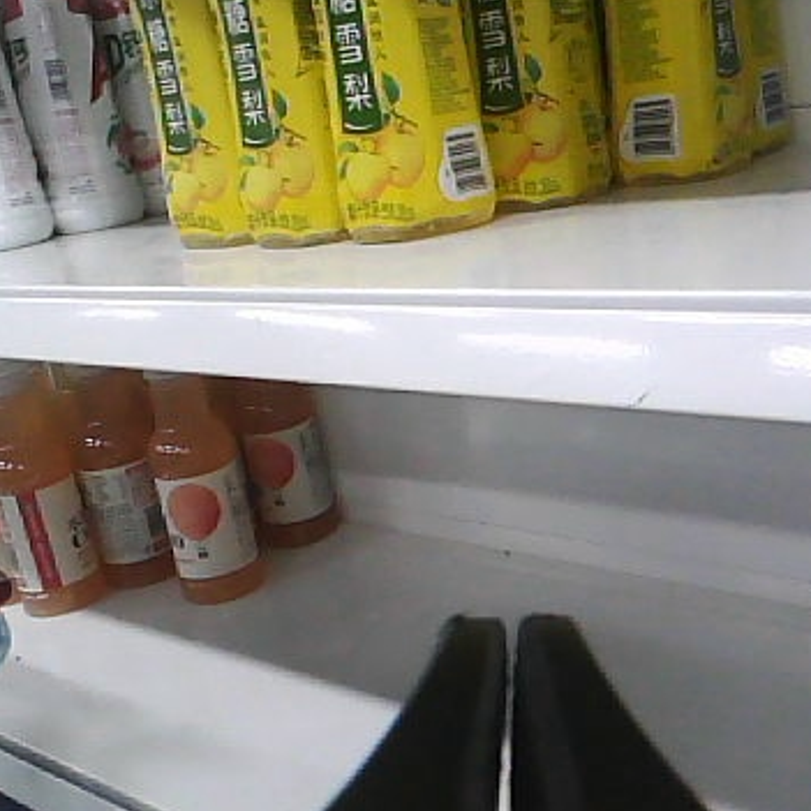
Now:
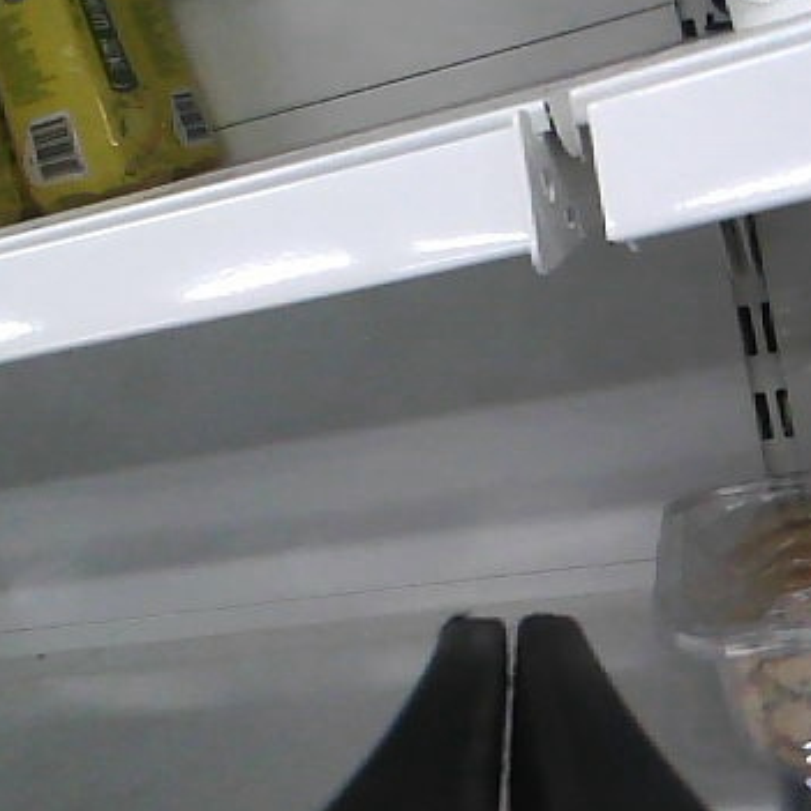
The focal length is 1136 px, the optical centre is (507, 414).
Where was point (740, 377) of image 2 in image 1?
out of view
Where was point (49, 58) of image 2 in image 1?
[670, 41]
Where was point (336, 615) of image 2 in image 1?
[787, 598]
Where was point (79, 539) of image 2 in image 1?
[559, 461]
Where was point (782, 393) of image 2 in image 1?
out of view
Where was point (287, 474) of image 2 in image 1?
[772, 454]
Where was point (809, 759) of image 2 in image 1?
out of view
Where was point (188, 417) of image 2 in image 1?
hidden
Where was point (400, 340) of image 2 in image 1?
out of view
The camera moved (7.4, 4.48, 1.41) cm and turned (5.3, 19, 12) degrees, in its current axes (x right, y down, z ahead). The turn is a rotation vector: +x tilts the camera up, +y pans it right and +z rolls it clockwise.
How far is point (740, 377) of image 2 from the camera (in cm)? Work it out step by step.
Same point in image 1: out of view, so can't triangulate
Depth ≈ 62.4 cm
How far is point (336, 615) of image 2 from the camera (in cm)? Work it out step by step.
Same point in image 1: (787, 598)
Lens distortion: small
Without the rotation = (787, 598) rotated by (-5.3, -19, -12) degrees = (451, 678)
Parallax in x = 451 − 336 = 115 px
Pixels from centre = 451 − 507 = -56 px
Depth = (focal length × move right − pixels from centre × move ahead) / parallax = (1136 × 7.4 − (-56) × 1.41) / 115 = (8406.4 − (-78.96)) / 115 = 8485.36 / 115 = 73.8 cm
